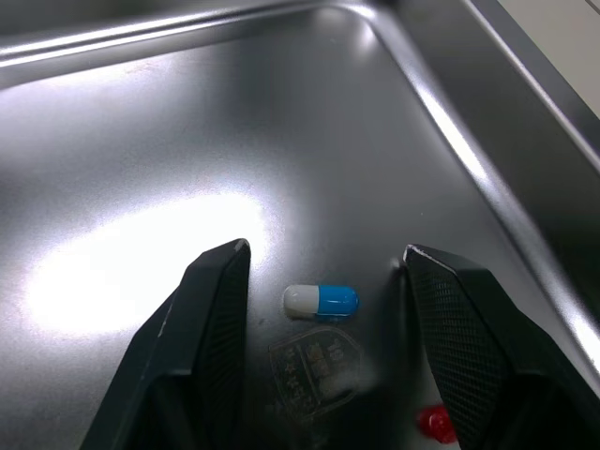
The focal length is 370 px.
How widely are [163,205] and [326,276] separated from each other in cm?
5.1

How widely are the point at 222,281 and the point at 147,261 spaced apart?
0.103 feet

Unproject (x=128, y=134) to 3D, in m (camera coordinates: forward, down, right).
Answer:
(0.114, -0.030, -0.053)

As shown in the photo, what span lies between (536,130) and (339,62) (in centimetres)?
7.2

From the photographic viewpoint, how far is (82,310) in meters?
0.092

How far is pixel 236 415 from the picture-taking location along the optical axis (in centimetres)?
8.5

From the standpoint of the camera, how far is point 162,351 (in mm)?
61

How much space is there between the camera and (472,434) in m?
0.067

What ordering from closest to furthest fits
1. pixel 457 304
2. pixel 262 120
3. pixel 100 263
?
pixel 457 304 → pixel 100 263 → pixel 262 120

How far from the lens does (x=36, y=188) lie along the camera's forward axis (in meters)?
0.104

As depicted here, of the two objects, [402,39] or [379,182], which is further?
[402,39]

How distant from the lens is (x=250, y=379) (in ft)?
0.295

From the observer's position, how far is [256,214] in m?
0.108

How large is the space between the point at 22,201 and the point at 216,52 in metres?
0.080

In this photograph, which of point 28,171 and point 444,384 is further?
point 28,171

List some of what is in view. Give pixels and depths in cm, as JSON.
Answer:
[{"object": "small blue-and-white capsule", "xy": [321, 299], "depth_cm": 9.8}]

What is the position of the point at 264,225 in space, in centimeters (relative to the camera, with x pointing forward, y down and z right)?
(10.7, -0.1, -1.0)

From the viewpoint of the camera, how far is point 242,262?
3.87 inches
